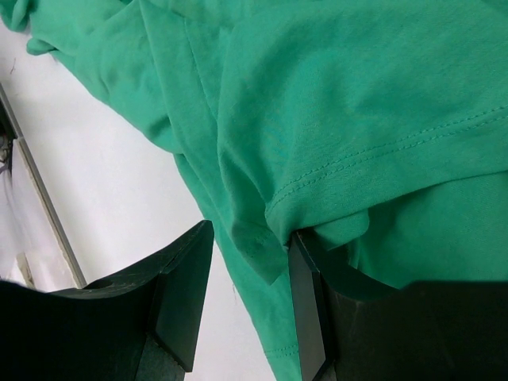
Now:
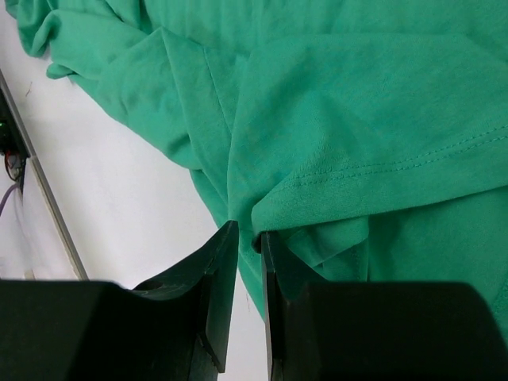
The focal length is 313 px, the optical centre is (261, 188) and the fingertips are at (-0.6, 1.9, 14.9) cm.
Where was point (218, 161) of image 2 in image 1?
[200, 146]
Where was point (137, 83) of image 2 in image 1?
[115, 59]
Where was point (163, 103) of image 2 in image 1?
[142, 81]
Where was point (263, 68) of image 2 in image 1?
[247, 42]
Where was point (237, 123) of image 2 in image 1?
[222, 105]
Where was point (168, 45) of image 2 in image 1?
[146, 17]
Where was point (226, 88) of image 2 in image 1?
[208, 66]
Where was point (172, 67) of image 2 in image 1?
[150, 42]
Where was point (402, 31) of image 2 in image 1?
out of view
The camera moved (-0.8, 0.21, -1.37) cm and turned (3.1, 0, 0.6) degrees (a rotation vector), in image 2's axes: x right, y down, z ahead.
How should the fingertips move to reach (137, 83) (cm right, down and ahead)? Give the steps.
Match in image 1: (115, 59)
Lens distortion: small
Corrected for the turn = (115, 59) rotated by (-3.1, 0, -0.6) degrees = (117, 80)
Parallax in x = 117 - 137 = -20 px
Pixels from centre = 117 - 261 = -144 px
Depth = (focal length * move right - pixels from centre * move ahead) / parallax = (313 * (-0.8) - (-144) * (-1.37)) / (-20) = (-250.4 - 197.28) / (-20) = -447.68 / (-20) = 22.4 cm
Right of the camera = (x - centre x) * depth / focal length = (137 - 261) * 22.4 / 313 = -8.9 cm
Down from the camera = (y - centre y) * depth / focal length = (83 - 188) * 22.4 / 313 = -7.5 cm
From the fingertips = (right, down, depth) - fingertips = (-8.9, -7.5, 22.4) - (-0.6, 1.9, 14.9) = (-8.3, -9.4, 7.5) cm
Would closing now pinch that exact spot? no
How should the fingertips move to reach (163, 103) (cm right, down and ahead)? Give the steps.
Match in image 1: (142, 81)
Lens distortion: small
Corrected for the turn = (142, 81) rotated by (-3.1, 0, -0.6) degrees = (143, 101)
Parallax in x = 143 - 163 = -20 px
Pixels from centre = 143 - 261 = -118 px
Depth = (focal length * move right - pixels from centre * move ahead) / parallax = (313 * (-0.8) - (-118) * (-1.37)) / (-20) = (-250.4 - 161.66) / (-20) = -412.06 / (-20) = 20.6 cm
Right of the camera = (x - centre x) * depth / focal length = (163 - 261) * 20.6 / 313 = -6.4 cm
Down from the camera = (y - centre y) * depth / focal length = (103 - 188) * 20.6 / 313 = -5.6 cm
From the fingertips = (right, down, depth) - fingertips = (-6.4, -5.6, 20.6) - (-0.6, 1.9, 14.9) = (-5.8, -7.5, 5.7) cm
Would closing now pinch that exact spot? no
